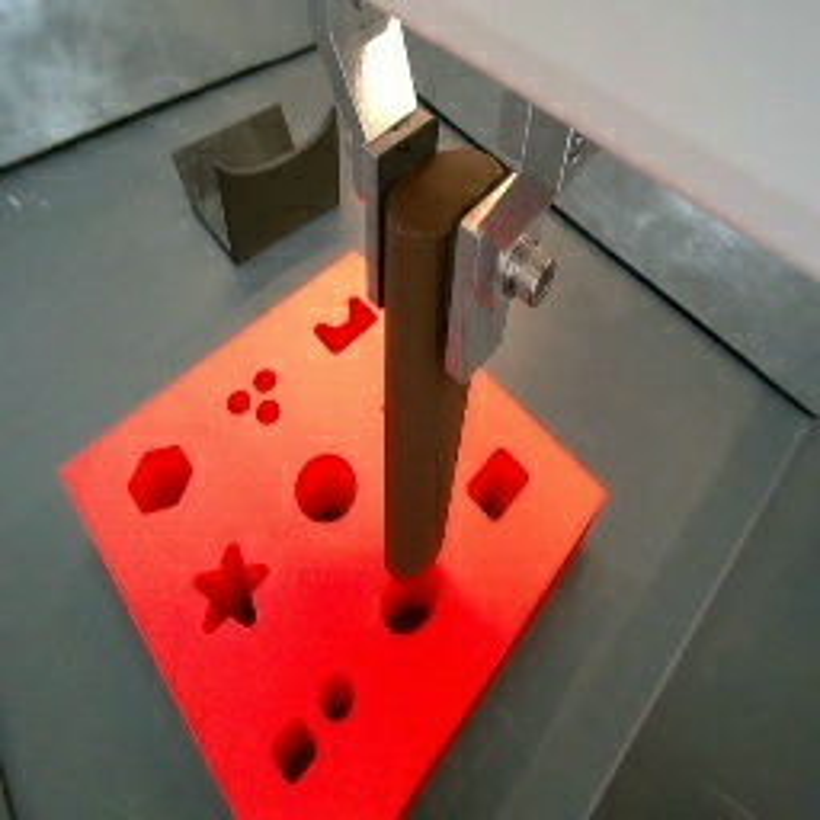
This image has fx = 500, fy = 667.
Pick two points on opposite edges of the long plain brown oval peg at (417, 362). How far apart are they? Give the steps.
True span ≈ 14.0 cm
Edges: (386, 562), (450, 151)
Apparent span = sqrt((450 - 386)^2 + (562 - 151)^2) = 416 px
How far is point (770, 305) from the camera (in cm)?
40.9
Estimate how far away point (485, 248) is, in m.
0.106
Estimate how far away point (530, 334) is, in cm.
42.4
